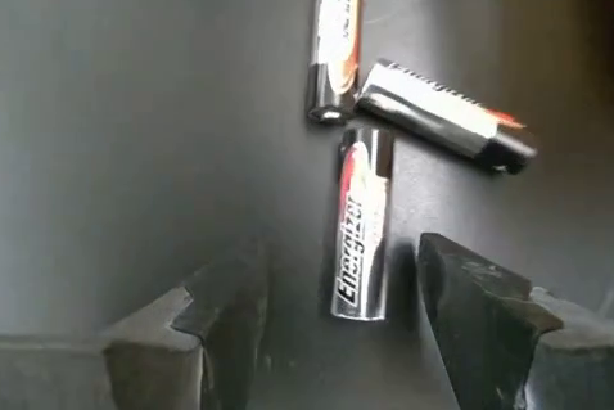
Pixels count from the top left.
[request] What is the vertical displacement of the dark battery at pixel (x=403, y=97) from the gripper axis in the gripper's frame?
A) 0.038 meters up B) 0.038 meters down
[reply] A) 0.038 meters up
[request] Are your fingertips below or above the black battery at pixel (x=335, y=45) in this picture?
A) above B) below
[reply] B) below
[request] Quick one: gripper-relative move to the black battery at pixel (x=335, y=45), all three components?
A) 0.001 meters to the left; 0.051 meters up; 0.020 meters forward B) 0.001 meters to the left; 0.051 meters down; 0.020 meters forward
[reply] A) 0.001 meters to the left; 0.051 meters up; 0.020 meters forward
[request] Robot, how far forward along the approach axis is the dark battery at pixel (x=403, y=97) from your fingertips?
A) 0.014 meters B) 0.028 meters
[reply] A) 0.014 meters
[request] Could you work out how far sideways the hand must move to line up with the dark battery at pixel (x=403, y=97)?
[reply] 0.017 meters to the right
